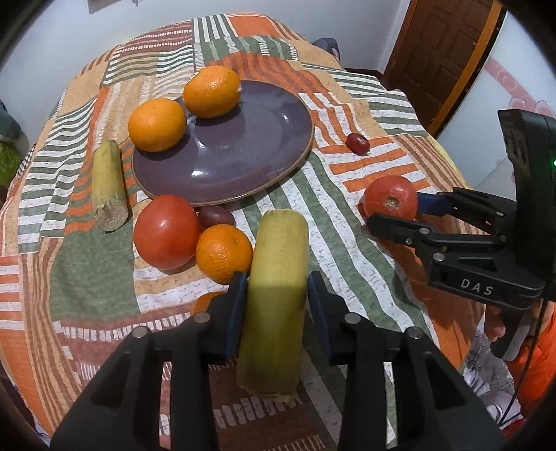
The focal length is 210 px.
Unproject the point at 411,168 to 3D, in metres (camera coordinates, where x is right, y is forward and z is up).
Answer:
(0.154, 0.207, 0.064)

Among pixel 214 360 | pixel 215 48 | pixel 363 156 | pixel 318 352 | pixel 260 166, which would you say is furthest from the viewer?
pixel 215 48

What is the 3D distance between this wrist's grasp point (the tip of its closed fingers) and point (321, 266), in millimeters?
35

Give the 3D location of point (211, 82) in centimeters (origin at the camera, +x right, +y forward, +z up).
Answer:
(-7.1, 17.8, 14.7)

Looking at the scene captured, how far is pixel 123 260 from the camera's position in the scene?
5.47 inches

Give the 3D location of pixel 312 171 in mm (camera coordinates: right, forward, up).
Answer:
(29, 184, 46)

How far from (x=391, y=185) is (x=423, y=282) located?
0.268 feet

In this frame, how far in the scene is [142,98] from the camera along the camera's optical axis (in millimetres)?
252

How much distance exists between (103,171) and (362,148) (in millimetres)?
266

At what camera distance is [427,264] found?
0.098 m

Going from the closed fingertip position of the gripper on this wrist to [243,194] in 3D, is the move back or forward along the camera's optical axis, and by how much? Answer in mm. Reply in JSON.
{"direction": "forward", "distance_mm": 29}

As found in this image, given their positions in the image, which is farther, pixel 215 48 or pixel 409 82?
pixel 409 82

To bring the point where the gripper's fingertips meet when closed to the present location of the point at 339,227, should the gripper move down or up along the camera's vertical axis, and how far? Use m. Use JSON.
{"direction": "up", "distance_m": 0.032}

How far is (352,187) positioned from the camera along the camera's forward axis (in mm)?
182

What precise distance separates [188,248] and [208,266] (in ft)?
0.064

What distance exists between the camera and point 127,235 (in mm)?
149

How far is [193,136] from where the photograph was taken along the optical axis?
0.669 feet

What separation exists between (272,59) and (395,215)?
0.380m

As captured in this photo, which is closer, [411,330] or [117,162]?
[411,330]

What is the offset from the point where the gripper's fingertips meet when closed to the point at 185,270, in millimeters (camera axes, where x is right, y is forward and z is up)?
(-66, 9, 1)

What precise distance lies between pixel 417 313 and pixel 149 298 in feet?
0.632

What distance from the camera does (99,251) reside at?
142 millimetres

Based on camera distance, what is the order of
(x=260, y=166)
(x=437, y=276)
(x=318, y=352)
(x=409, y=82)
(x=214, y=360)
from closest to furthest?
(x=214, y=360), (x=437, y=276), (x=318, y=352), (x=260, y=166), (x=409, y=82)

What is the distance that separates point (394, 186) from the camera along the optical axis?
5.59 inches

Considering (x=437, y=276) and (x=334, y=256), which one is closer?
(x=437, y=276)

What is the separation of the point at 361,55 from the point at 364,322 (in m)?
2.181

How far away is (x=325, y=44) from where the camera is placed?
98.7cm
